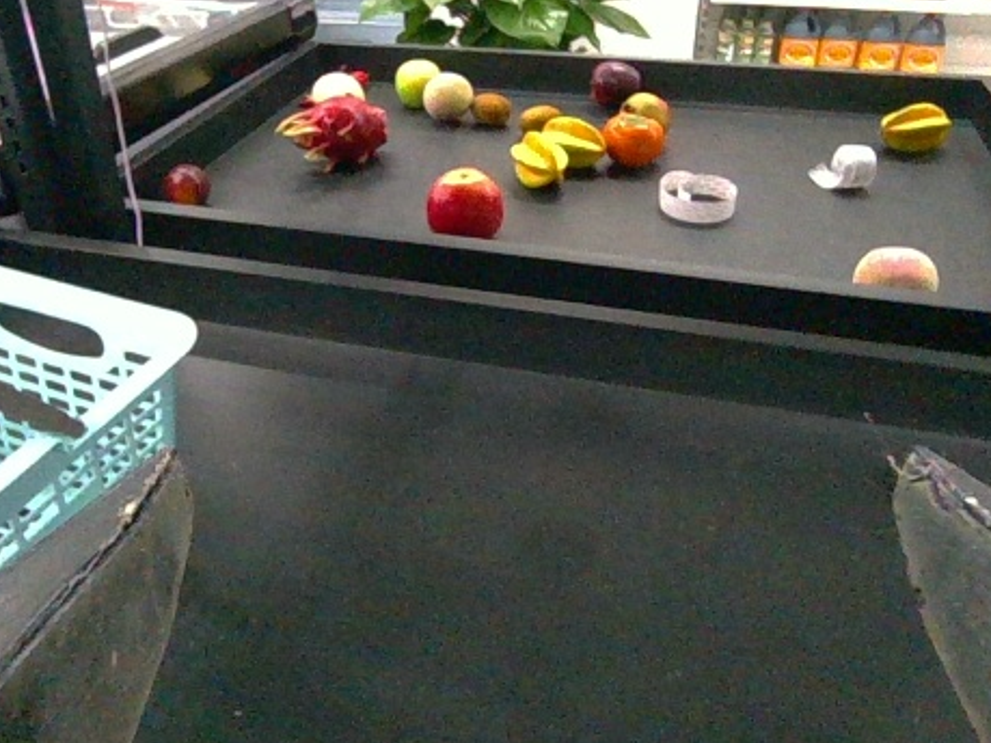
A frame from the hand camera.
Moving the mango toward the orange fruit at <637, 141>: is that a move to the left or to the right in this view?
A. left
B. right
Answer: A
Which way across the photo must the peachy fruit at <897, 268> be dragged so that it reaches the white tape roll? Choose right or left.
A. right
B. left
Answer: B
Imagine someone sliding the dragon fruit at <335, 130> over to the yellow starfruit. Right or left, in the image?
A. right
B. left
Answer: A
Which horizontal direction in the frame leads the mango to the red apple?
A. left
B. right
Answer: A
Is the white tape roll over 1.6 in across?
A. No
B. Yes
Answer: B
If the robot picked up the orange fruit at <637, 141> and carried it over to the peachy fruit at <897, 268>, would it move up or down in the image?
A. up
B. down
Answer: B
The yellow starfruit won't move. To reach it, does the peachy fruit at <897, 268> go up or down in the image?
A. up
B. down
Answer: A
